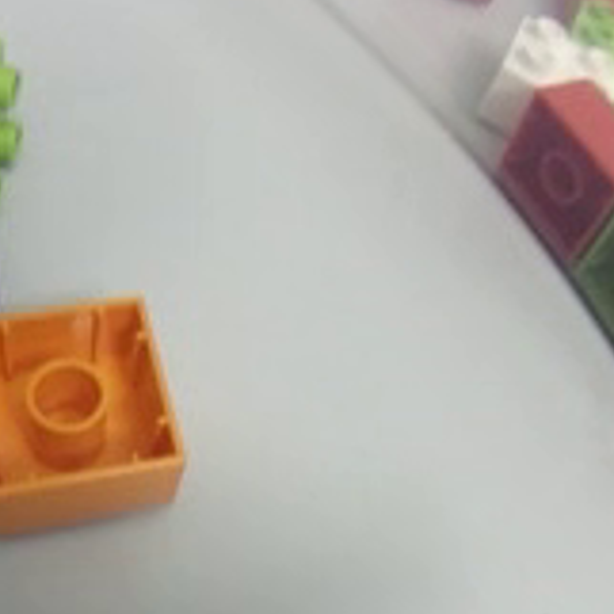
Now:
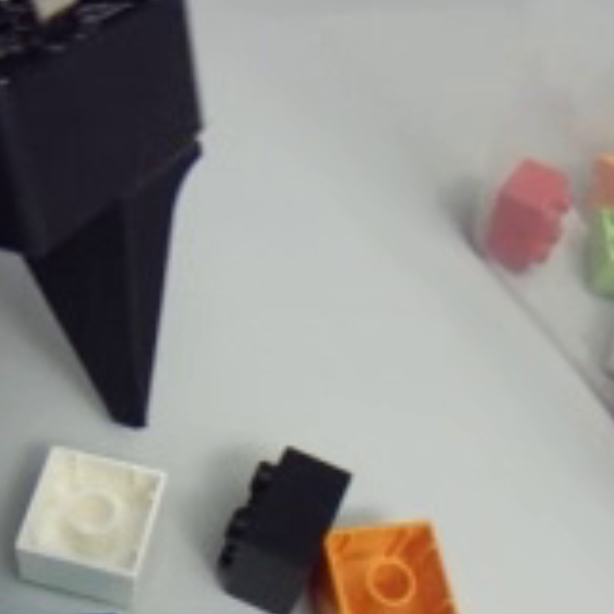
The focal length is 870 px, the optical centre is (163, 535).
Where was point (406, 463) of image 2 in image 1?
[156, 227]
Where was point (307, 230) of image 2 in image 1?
out of view
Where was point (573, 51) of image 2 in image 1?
out of view
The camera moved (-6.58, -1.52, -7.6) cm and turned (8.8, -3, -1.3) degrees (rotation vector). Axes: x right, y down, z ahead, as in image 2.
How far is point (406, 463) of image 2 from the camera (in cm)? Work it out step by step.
Same point in image 1: (156, 227)
Lens distortion: too large to triangulate
Depth: about 26.1 cm
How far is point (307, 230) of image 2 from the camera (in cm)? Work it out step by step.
Same point in image 1: out of view, so can't triangulate
Depth: about 30.7 cm
